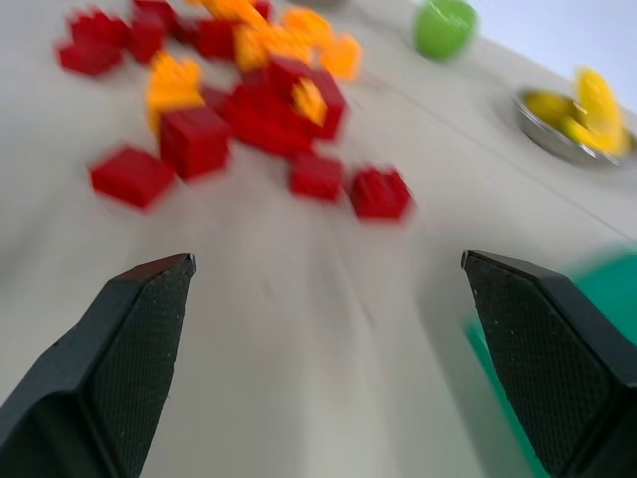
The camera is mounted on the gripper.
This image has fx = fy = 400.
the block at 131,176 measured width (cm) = 3.5
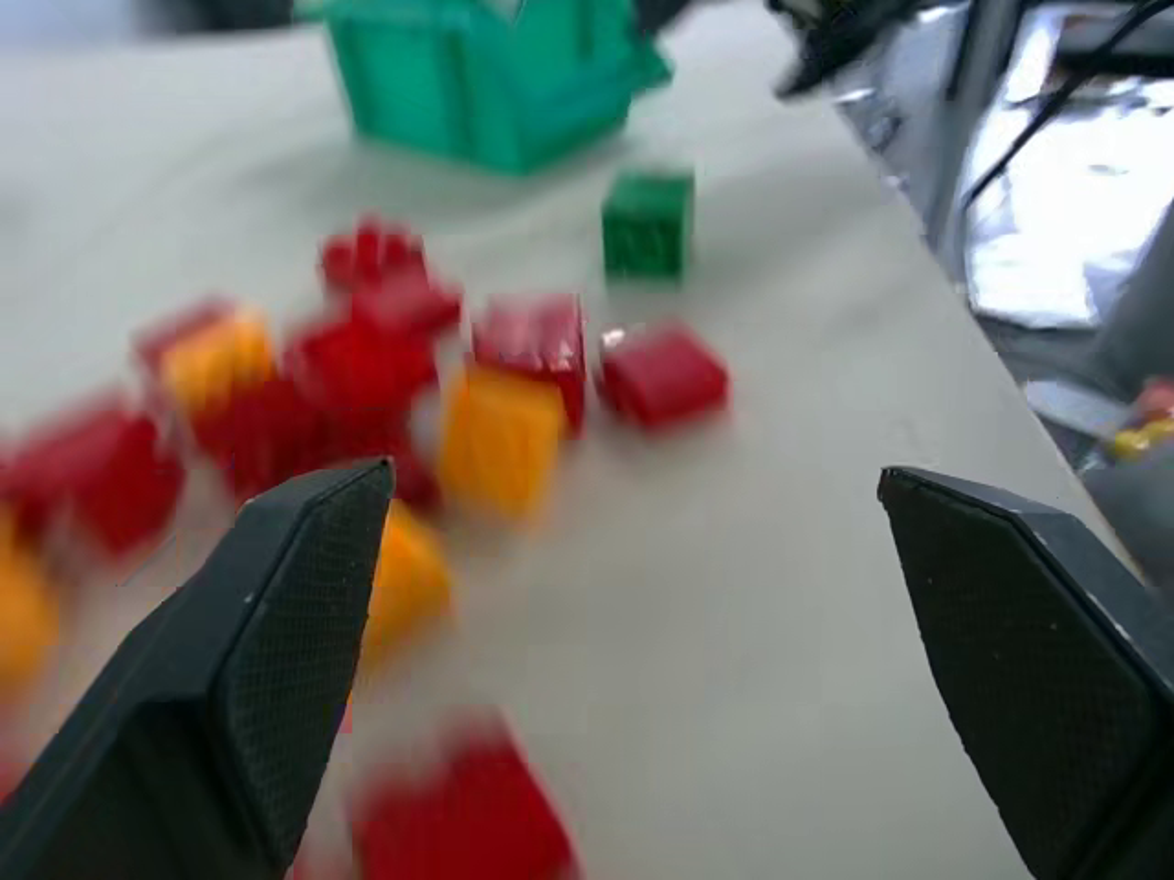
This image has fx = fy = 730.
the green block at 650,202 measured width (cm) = 3.4
